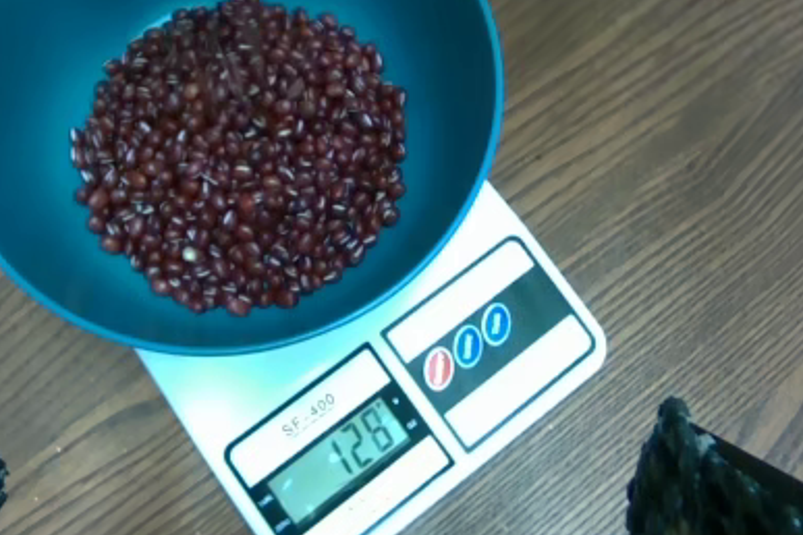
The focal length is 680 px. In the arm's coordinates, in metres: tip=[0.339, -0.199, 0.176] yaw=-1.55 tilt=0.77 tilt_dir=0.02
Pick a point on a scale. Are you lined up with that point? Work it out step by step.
Scale: pixel (341, 424)
Spot straight below the gripper: (322, 438)
Gap right in the picture ~ 0.007 m
Gap up in the picture ~ 0.005 m
Picture right, in the arm's axes = (cos(yaw), sin(yaw)) = (cos(-1.55), sin(-1.55)) = (0.021, -1.000)
Picture up, in the arm's axes = (-sin(yaw), cos(yaw)) = (1.000, 0.021)
Move = gap right * picture right + gap up * picture up = 0.007 * (0.021, -1.000) + 0.005 * (1.000, 0.021) = (0.005, -0.007) m
Target = tip + move = (0.339, -0.199) + (0.005, -0.007) = (0.344, -0.206) m
Length of the move = sqrt(0.005**2 + (-0.007)**2) = 0.009 m
Lined up (within 0.02 m)? 0.009 < 0.02, so yes
